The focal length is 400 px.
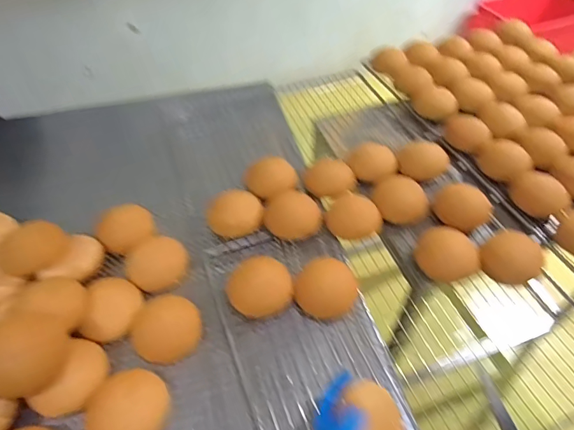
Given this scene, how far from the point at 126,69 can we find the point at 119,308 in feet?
6.108

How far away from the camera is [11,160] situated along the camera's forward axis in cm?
108.8

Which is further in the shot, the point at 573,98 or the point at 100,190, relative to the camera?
the point at 100,190

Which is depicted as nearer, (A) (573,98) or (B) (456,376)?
(B) (456,376)

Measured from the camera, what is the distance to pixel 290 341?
61.3 centimetres

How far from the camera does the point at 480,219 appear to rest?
0.749m

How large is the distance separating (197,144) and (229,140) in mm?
74

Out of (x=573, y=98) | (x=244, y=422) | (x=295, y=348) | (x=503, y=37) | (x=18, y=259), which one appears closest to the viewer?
(x=244, y=422)

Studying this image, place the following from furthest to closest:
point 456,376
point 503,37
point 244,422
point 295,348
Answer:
point 503,37
point 456,376
point 295,348
point 244,422

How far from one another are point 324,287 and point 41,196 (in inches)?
36.46

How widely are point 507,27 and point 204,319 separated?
1151mm

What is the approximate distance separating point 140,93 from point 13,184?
1.244 metres

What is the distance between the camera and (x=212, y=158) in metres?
0.894

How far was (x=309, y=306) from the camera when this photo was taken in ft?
2.087

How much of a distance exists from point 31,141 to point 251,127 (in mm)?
651

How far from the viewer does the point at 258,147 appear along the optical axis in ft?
2.972

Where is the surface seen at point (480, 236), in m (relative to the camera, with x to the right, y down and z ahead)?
(0.360, 0.041, 0.740)

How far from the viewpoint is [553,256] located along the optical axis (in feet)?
2.297

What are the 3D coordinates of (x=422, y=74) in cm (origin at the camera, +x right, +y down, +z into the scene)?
(34.0, -35.4, 100.6)

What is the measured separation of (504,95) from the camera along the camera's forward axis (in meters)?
1.009

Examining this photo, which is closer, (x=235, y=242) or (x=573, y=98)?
(x=235, y=242)

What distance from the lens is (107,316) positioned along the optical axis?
0.621m

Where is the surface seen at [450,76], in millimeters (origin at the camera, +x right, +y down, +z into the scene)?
(423, -359, 1035)
